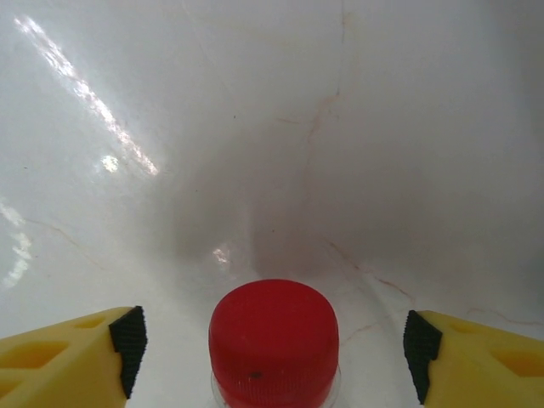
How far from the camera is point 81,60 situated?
0.09 meters

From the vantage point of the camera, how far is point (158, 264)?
4.41 inches

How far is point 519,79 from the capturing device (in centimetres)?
8.4

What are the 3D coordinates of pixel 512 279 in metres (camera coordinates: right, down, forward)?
(0.078, 0.024, 0.106)

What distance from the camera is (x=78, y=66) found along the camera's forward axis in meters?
0.09

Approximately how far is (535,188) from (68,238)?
0.14 metres

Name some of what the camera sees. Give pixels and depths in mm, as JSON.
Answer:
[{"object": "red bottle cap", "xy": [274, 340], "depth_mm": 86}]

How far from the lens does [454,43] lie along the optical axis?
0.269 ft

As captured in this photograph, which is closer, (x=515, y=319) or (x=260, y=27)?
(x=260, y=27)

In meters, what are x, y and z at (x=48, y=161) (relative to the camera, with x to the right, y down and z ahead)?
(-0.067, -0.013, 0.100)

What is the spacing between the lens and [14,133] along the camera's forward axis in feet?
0.32

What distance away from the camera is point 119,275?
115mm

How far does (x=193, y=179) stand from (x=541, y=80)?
96mm

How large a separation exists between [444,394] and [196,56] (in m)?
0.10

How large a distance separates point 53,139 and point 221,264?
63mm

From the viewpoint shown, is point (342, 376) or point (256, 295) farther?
point (342, 376)

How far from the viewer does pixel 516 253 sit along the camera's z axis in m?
0.10
